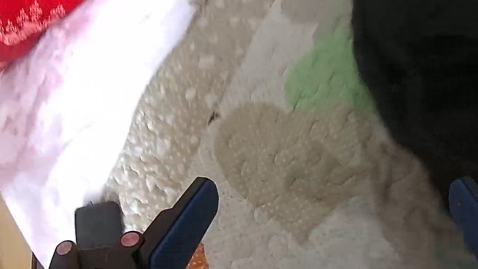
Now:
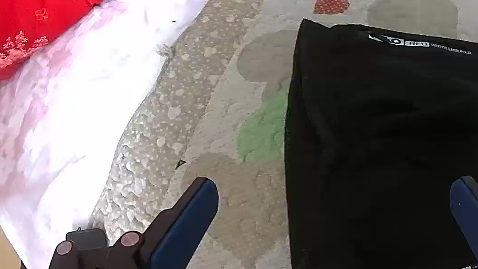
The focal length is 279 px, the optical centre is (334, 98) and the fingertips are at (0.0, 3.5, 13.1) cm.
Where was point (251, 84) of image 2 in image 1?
[300, 25]
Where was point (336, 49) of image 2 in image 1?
out of view
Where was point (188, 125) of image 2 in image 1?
[223, 74]
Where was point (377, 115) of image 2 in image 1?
[450, 52]
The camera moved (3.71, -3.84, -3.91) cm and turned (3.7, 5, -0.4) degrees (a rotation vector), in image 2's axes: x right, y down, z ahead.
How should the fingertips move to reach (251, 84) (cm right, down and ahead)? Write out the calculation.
Same point in image 1: (300, 25)
Lens distortion: small
Without the rotation = (300, 25) rotated by (-3.7, -5, 0.4) degrees = (276, 43)
Parallax in y = 43 − 84 = -41 px
Pixels from centre = 43 − 98 = -55 px
Depth = (focal length × move down − pixels from centre × move ahead) ÷ parallax = (279 × (-3.84) − (-55) × (-3.91)) ÷ (-41) = (-1071.36 − 215.05) ÷ (-41) = -1286.41 ÷ (-41) = 31.4 cm
Right of the camera ≈ -9.6 cm
Down from the camera ≈ -1.6 cm
Offset = (right, down, depth) − fingertips = (-9.6, -1.6, 31.4) − (0.0, 3.5, 13.1) = (-9.6, -5.1, 18.3) cm
Is that point where the fingertips would close? no
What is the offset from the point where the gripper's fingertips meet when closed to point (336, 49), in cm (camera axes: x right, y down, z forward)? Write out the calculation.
Same point in image 1: out of view, so can't triangulate
Estimated depth ≈ 30.2 cm
Right of the camera = (x − centre x) × depth ÷ focal length = (336 − 334) × 30.2 ÷ 279 = 0.2 cm
Down from the camera = (y − centre y) × depth ÷ focal length = (49 − 98) × 30.2 ÷ 279 = -5.3 cm
Offset = (right, down, depth) − fingertips = (0.2, -5.3, 30.2) − (0.0, 3.5, 13.1) = (0.2, -8.8, 17.1) cm
Is that point where the fingertips would close? no
